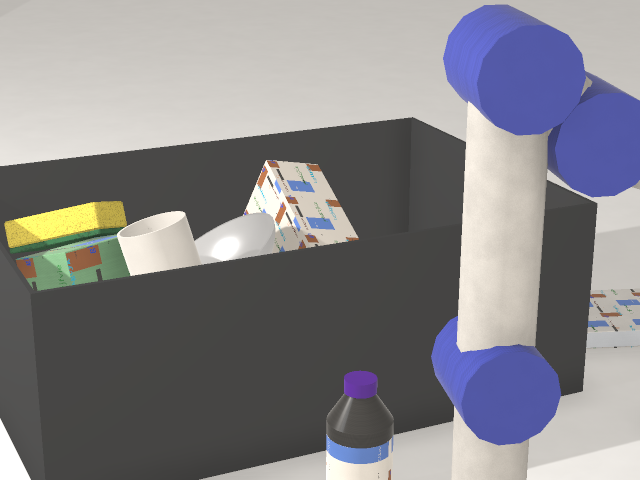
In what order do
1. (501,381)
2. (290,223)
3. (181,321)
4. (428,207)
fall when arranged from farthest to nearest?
(428,207)
(290,223)
(181,321)
(501,381)

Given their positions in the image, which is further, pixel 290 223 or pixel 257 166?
pixel 257 166

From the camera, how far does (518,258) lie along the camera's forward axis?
3.150 ft

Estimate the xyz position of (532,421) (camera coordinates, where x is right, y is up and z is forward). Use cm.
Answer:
(16.5, -14.1, 99.5)

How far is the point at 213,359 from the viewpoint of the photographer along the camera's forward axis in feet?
3.977

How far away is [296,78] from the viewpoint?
9.525 feet

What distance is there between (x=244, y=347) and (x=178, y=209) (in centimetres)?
40.2

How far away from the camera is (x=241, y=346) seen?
1221 millimetres

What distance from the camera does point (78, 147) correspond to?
2361 millimetres

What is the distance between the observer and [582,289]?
138.1 centimetres

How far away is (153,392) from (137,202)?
0.414m

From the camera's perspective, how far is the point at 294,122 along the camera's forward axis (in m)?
2.534

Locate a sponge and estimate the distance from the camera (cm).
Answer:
(65, 226), 139.0 cm

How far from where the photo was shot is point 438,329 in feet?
4.315

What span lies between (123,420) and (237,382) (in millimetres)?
115

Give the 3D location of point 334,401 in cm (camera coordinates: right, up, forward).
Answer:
(1.5, -16.2, 128.7)

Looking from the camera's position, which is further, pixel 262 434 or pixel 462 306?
pixel 262 434

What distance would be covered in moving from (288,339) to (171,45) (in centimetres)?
212.7
